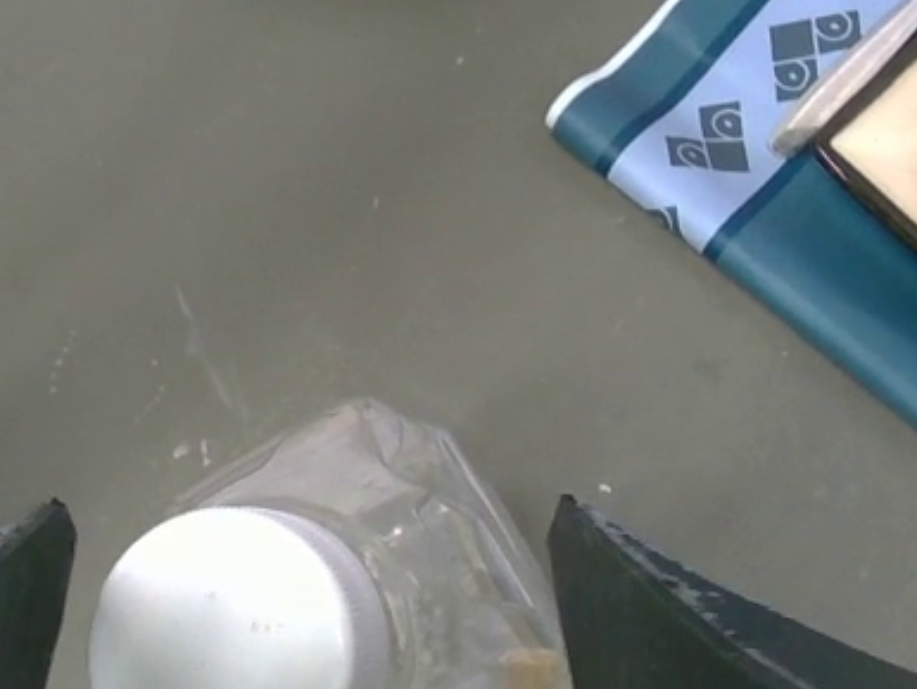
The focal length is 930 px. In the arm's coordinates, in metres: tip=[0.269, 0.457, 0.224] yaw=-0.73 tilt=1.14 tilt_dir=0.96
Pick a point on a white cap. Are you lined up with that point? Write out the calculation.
White cap: pixel (236, 661)
Spot straight below the gripper: (311, 523)
Error right in the picture ≈ -0.004 m
Error up in the picture ≈ -0.021 m
Picture right, in the arm's axes = (cos(yaw), sin(yaw)) = (cos(-0.73), sin(-0.73)) = (0.745, -0.667)
Picture up, in the arm's axes = (-sin(yaw), cos(yaw)) = (0.667, 0.745)
Move = error right × picture right + error up × picture up = -0.004 × (0.745, -0.667) + (-0.021) × (0.667, 0.745) = (-0.017, -0.013) m
New position = tip + move = (0.269, 0.457) + (-0.017, -0.013) = (0.252, 0.444) m
Length of the move = √((-0.017)² + (-0.013)²) = 0.021 m
Lined up (within 0.02 m)? 0.021 ≥ 0.02, so no
